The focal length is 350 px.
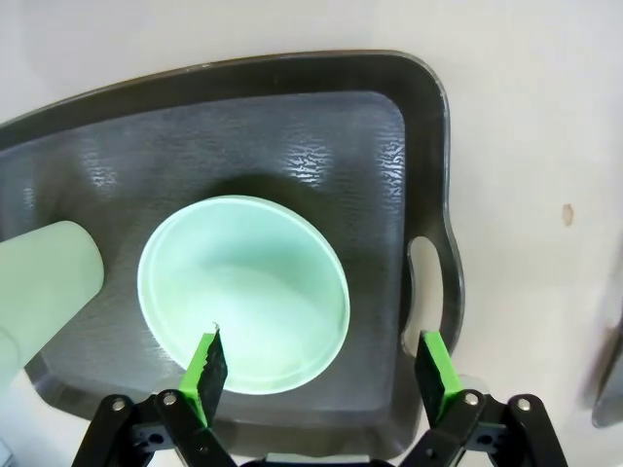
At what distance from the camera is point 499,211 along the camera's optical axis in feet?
0.66

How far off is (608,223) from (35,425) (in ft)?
2.34

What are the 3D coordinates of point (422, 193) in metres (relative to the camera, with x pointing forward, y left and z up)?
(0.188, -0.061, 0.026)

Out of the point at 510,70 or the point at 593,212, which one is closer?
the point at 510,70

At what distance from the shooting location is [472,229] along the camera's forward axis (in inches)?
8.14

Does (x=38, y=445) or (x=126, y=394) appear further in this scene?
(x=38, y=445)

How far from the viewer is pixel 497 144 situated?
188 millimetres

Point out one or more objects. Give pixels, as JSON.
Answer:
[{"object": "green bowl", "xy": [242, 292]}]

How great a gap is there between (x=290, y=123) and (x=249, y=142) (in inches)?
1.05

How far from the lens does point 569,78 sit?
0.545ft

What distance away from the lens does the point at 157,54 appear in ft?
0.62

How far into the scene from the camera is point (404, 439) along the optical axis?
24.0cm

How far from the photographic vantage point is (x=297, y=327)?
0.607ft

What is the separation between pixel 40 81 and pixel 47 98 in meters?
0.02

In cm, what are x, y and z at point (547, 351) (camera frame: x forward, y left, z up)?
(23.0, -18.9, -8.9)

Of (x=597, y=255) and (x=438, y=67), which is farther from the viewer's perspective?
(x=597, y=255)

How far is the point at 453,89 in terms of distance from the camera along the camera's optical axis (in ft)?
0.59

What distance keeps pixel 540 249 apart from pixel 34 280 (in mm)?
321
